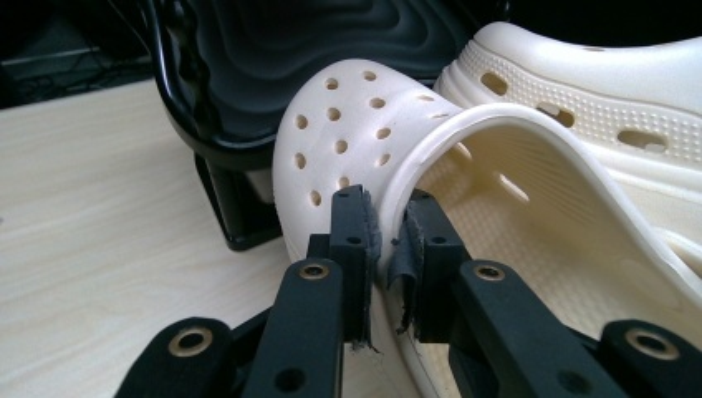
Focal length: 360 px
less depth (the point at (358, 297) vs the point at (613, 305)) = the point at (358, 297)
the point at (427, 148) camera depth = 10 centimetres
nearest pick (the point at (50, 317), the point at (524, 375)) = the point at (524, 375)
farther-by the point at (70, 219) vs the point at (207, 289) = 4 centimetres
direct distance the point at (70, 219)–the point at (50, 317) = 10 centimetres
